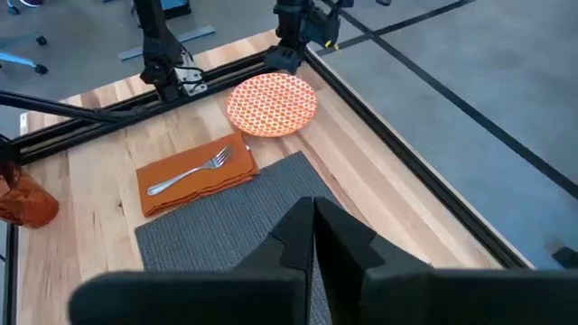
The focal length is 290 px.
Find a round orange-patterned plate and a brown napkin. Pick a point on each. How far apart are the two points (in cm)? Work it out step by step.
Round orange-patterned plate: at (272, 103), depth ≈ 70.6 cm
Brown napkin: at (209, 181), depth ≈ 58.2 cm
Difference in the image plane ≈ 21.4 cm
Depth difference = 70.6 - 58.2 = 12.4 cm
Total distance = sqrt(difference in the image plane^2 + depth difference^2) = sqrt(21.4^2 + 12.4^2) = 24.7 cm
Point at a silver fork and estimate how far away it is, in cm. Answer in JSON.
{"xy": [215, 162], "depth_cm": 60.6}
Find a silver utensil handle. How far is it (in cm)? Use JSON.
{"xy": [161, 186], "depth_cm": 58.2}
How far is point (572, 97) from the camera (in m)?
1.655
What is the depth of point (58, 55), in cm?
215.7
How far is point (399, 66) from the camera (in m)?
1.902
